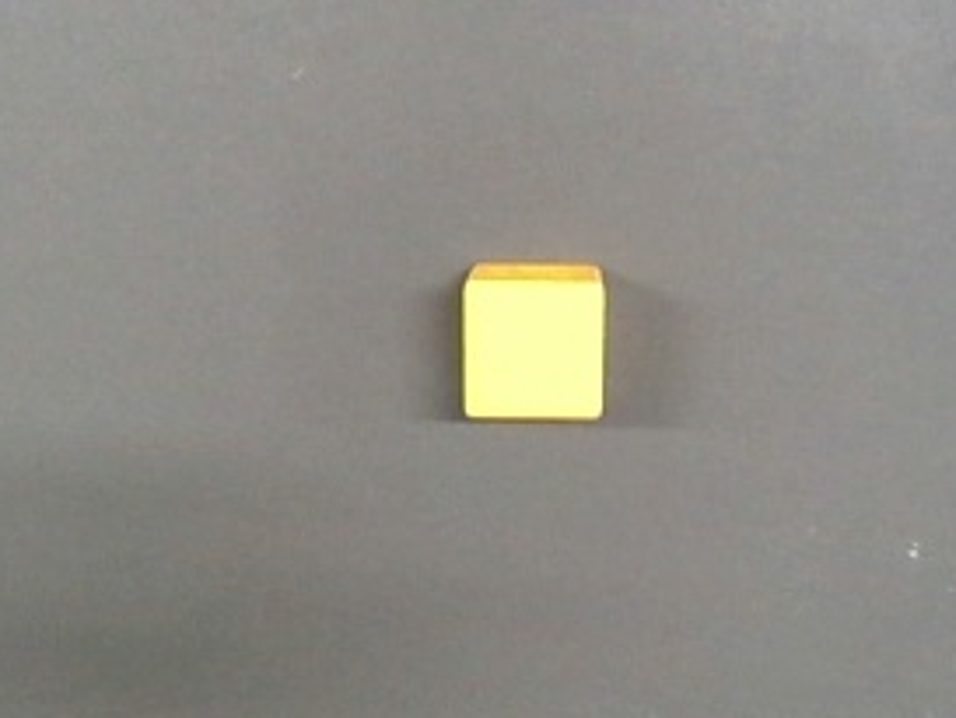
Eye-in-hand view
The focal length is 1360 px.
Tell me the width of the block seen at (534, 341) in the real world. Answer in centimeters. The block seen at (534, 341): about 5 cm.
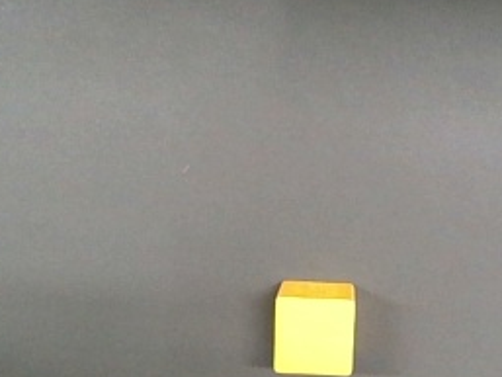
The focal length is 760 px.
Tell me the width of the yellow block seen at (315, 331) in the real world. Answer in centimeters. The yellow block seen at (315, 331): about 5 cm.
